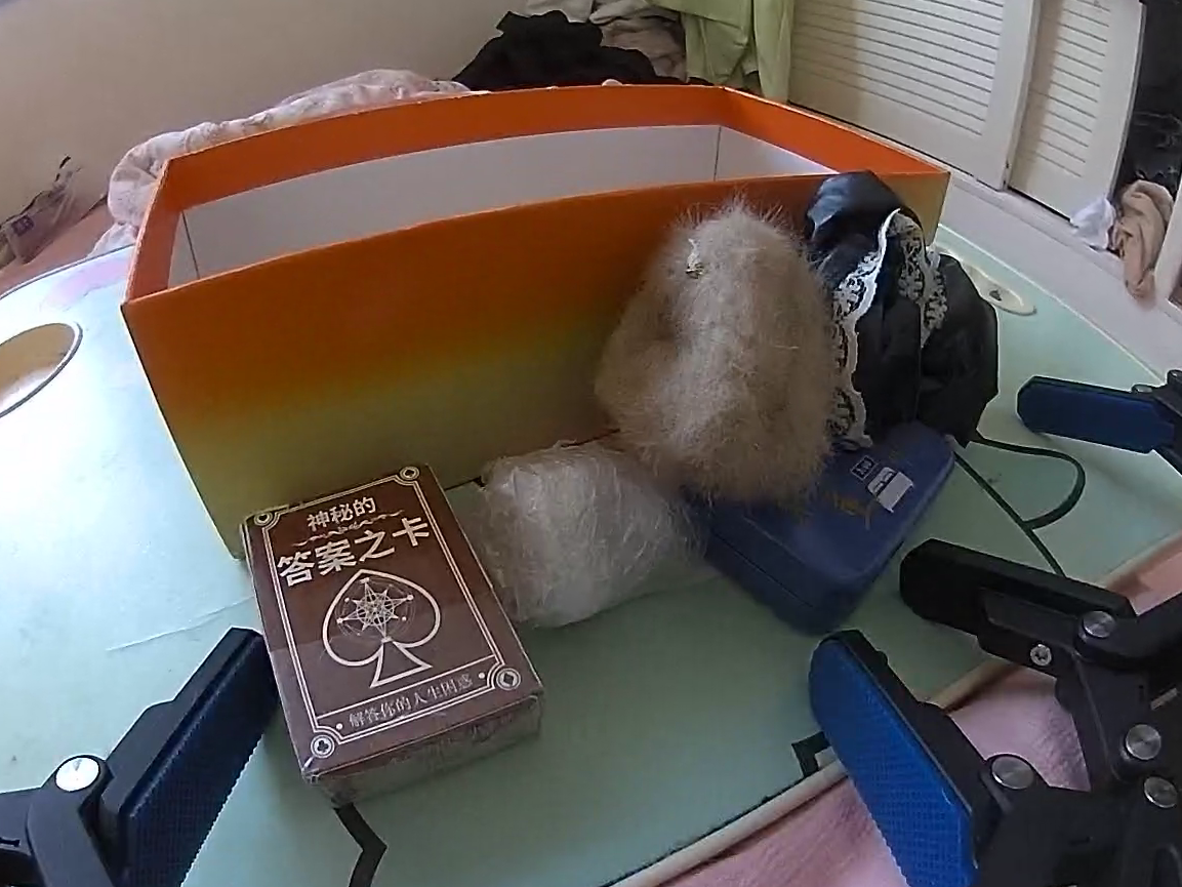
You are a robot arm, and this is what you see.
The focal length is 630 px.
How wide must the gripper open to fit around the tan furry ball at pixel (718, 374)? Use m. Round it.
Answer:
Looks like 0.04 m.
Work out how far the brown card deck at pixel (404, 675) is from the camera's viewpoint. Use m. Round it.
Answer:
Estimated at 0.09 m.
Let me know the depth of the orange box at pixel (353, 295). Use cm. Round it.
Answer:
It's about 10 cm away.
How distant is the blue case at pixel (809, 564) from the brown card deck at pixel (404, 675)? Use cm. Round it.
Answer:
Looks like 8 cm.
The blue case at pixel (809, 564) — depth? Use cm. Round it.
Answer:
It's roughly 11 cm from the lens.
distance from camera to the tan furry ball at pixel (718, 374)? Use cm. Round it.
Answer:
The tan furry ball at pixel (718, 374) sits about 10 cm away.
